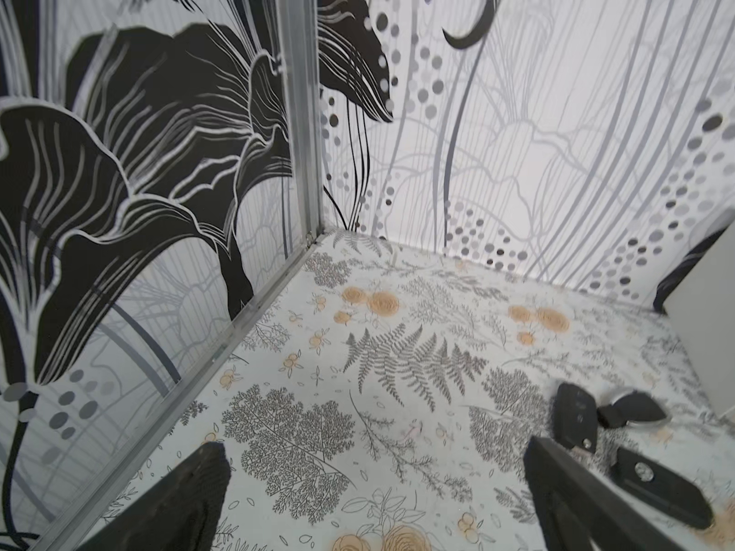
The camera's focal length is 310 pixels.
I'd like the distance from the camera to the surface at (625, 278). I need it in centimeters. Leave out the unit.
43.8
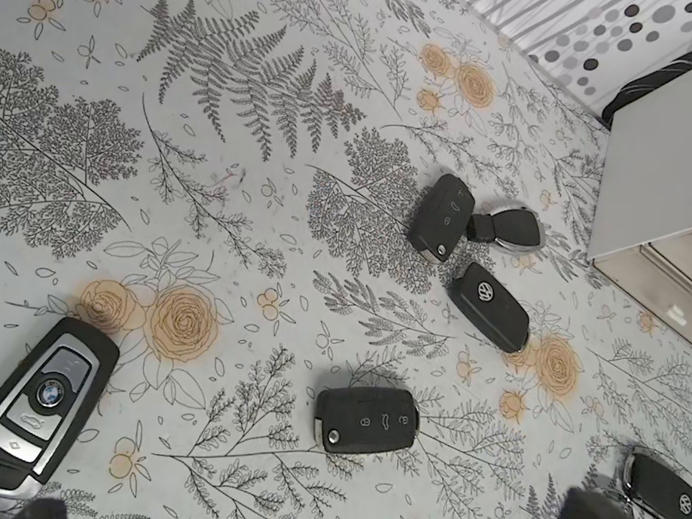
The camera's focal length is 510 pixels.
I'd like the distance from the camera to the surface at (269, 237). I need it in centimeters. Leave out the unit.
31.4
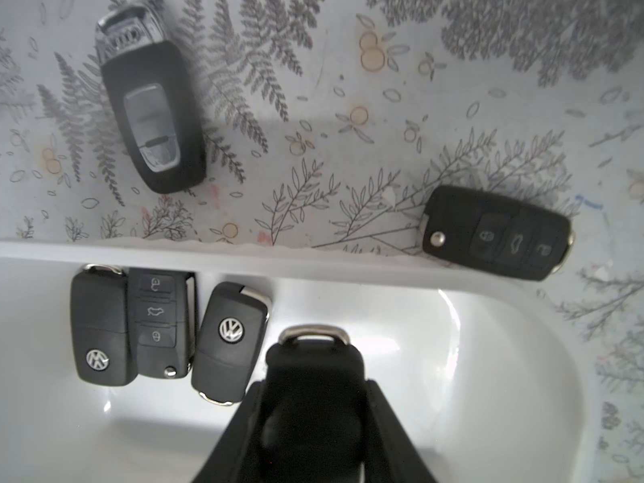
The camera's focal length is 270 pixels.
I'd like the distance from the camera to the surface at (604, 53). I need it in centimeters. Leave out the unit.
12.5
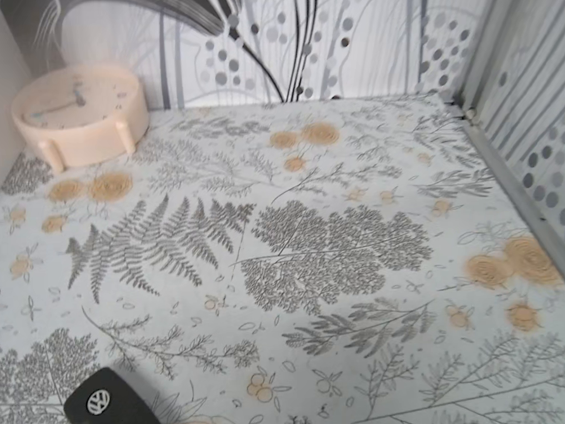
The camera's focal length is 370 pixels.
I'd like the distance from the camera to the surface at (440, 332). I need it in centimeters. Leave out the unit.
25.6
